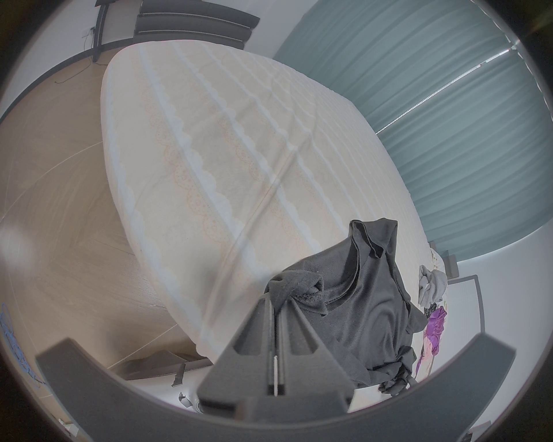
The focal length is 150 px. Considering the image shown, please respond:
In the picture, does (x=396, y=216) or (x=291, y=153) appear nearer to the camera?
(x=291, y=153)

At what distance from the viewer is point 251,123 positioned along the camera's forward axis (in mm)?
194

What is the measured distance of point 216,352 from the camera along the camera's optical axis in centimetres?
10.2

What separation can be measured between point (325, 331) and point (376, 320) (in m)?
0.146

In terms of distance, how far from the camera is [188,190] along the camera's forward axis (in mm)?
125

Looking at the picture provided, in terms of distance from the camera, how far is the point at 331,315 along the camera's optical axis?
0.530 ft

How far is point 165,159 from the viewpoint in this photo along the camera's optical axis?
0.119 meters

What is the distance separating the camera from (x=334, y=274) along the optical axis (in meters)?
0.180

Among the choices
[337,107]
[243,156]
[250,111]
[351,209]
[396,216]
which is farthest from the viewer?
[337,107]

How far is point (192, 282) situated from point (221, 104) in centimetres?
23.1

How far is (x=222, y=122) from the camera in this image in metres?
0.167

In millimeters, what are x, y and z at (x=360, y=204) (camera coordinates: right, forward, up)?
(181, 294, 35)

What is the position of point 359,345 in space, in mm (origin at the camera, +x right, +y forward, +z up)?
(127, 164, -189)

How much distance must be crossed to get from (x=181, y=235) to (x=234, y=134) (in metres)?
0.139

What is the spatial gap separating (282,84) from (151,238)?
45.5 cm

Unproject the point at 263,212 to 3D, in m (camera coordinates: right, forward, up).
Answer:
(-0.013, 0.160, 0.009)

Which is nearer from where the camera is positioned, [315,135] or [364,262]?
[364,262]

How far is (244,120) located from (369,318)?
36.9cm

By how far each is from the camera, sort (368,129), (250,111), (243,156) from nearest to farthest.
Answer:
(243,156)
(250,111)
(368,129)

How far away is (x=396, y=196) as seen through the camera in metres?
0.549

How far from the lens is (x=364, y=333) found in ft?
0.585

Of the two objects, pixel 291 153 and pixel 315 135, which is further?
pixel 315 135

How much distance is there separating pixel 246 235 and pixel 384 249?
0.264 m
